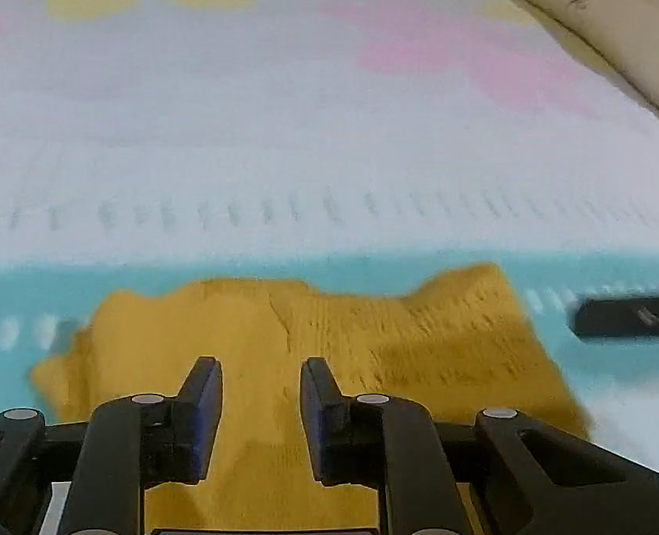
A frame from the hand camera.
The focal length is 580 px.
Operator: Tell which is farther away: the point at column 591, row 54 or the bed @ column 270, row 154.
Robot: point at column 591, row 54
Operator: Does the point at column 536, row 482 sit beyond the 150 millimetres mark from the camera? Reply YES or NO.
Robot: NO
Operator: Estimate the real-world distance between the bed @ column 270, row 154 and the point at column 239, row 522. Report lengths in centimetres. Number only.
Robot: 24.7
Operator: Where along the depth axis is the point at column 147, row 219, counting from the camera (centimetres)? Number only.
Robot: 30.9
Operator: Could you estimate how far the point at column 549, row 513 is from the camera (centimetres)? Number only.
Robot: 6.8
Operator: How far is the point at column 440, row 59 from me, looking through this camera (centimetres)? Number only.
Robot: 54.5
